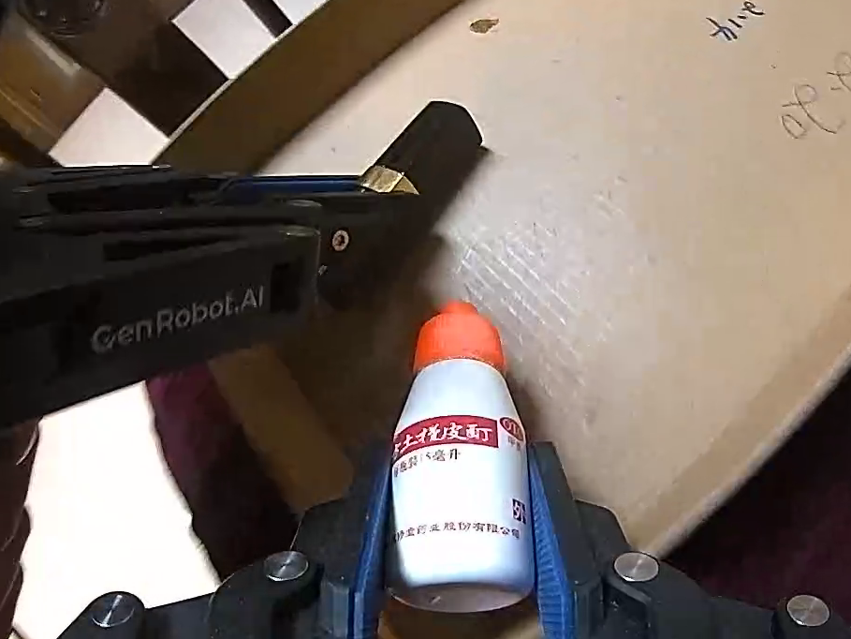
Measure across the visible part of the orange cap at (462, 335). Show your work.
True size ~ 1.9 cm
Edge pixels: (419, 335), (499, 336)
Size in the image = sqrt((499 - 419)**2 + (336 - 335)**2) = 80 px
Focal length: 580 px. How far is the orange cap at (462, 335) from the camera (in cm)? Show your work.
Distance = focal length * true size / size in the image = 580 * 1.9 / 80 = 13.8 cm
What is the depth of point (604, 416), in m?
0.141
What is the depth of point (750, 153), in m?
0.154
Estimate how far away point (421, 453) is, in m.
0.107
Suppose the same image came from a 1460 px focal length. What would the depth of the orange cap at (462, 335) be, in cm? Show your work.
Distance = focal length * true size / size in the image = 1460 * 1.9 / 80 = 34.7 cm
